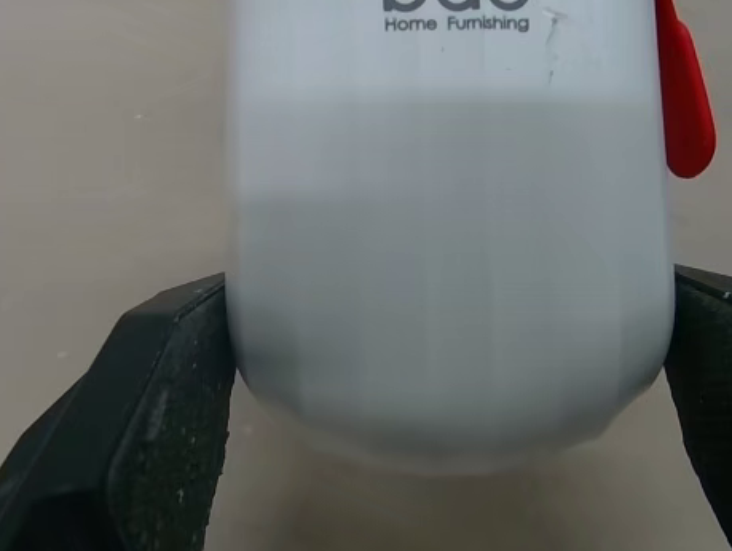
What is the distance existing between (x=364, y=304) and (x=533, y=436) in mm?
27

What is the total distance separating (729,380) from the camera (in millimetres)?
75

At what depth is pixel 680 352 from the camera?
89 millimetres

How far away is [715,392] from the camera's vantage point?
7.9cm

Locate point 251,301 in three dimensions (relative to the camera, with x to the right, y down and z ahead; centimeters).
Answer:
(-1.5, 0.3, 8.6)

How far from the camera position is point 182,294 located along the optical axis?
9.0cm

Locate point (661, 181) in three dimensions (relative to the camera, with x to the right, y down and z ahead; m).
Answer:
(0.041, -0.013, 0.084)

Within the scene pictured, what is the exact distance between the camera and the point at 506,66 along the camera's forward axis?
80 mm

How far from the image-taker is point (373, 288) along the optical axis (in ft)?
0.26

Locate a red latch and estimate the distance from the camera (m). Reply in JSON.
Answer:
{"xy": [684, 90], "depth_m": 0.094}

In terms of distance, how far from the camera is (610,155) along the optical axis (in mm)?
81

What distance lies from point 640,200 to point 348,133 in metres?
0.04

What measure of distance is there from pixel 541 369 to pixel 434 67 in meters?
0.04

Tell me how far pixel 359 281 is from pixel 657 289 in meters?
0.04

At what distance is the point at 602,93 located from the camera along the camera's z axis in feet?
0.27
